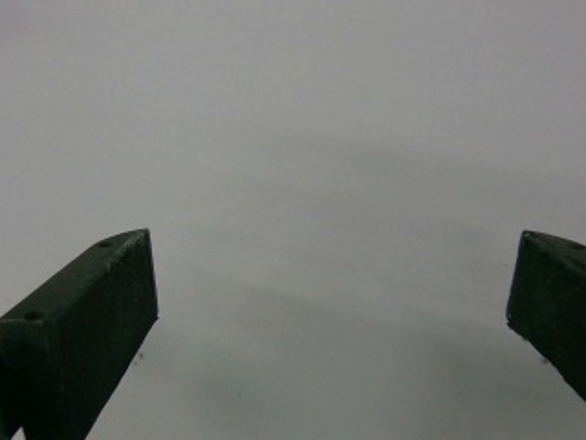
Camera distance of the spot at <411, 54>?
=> around 18.6 centimeters
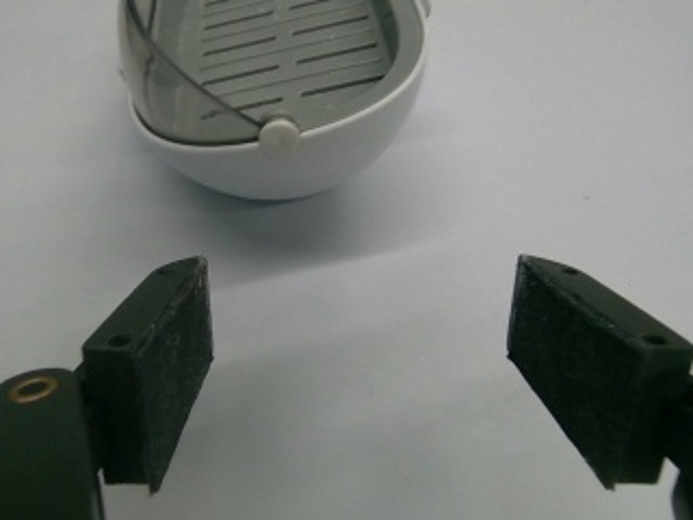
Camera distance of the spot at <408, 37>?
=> around 12.9 centimeters
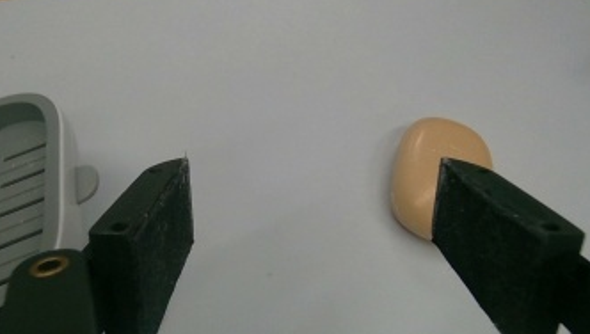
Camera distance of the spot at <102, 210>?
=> around 20.2 centimeters
